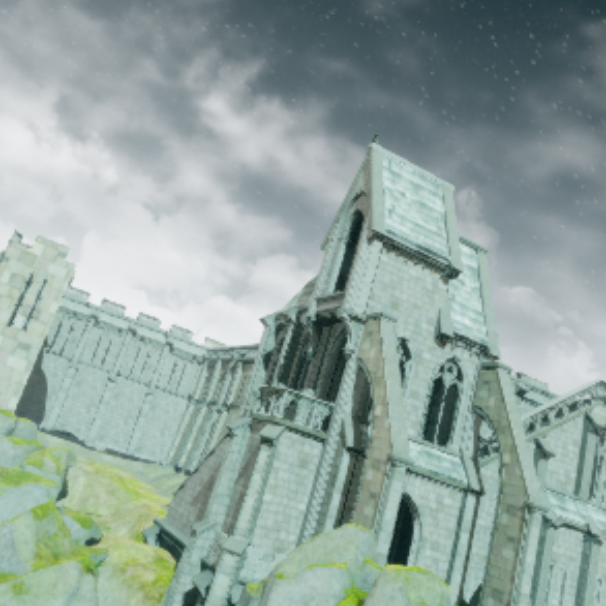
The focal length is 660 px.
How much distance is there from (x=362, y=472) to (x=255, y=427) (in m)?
6.19

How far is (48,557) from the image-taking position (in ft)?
90.8

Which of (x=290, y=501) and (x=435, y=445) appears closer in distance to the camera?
(x=290, y=501)

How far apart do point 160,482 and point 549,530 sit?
30669 mm

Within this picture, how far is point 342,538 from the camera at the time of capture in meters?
23.9

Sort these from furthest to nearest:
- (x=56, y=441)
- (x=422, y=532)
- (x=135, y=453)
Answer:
(x=135, y=453), (x=56, y=441), (x=422, y=532)

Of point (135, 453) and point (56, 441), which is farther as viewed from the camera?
point (135, 453)

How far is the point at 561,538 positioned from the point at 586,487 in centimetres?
349

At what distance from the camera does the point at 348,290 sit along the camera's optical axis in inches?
1221

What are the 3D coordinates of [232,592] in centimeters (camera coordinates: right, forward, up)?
(-273, 2709, -1121)

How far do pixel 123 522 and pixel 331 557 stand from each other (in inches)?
728

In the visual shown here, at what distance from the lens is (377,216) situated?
1240 inches

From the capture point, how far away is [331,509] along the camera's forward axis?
1116 inches

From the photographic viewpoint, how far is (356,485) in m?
29.3

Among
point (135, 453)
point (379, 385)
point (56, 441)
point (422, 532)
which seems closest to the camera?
point (379, 385)

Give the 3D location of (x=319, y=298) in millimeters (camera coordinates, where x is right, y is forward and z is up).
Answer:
(858, 33696, 223)

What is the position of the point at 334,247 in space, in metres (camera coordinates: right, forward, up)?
(1.65, 34.73, 2.94)

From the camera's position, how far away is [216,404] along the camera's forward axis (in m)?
58.4

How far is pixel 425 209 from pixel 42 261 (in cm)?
2814

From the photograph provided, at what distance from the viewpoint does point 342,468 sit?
94.3 ft

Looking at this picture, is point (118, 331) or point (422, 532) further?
point (118, 331)

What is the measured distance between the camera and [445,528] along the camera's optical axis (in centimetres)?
3110

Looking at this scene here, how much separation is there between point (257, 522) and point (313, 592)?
6.17 m
